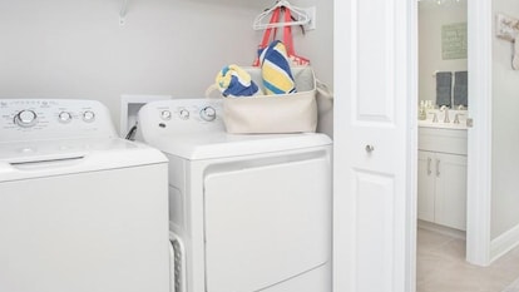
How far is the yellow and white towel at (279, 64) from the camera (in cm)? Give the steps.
Edge pixels: (274, 40), (286, 94)
Actual size ≈ 24.0 cm
Size in the image = √((286 − 274)² + (94 − 40)²) = 55 px
Focal length ≈ 410 px
Distance = focal length × actual size ÷ size in the image = 410 × 24.0 ÷ 55 = 178.9 cm
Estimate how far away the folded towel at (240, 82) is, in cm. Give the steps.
Edge pixels: (215, 84), (257, 84)
Actual size ≈ 17.3 cm
Size in the image = 257 − 215 = 42 px
Distance = focal length × actual size ÷ size in the image = 410 × 17.3 ÷ 42 = 168.9 cm
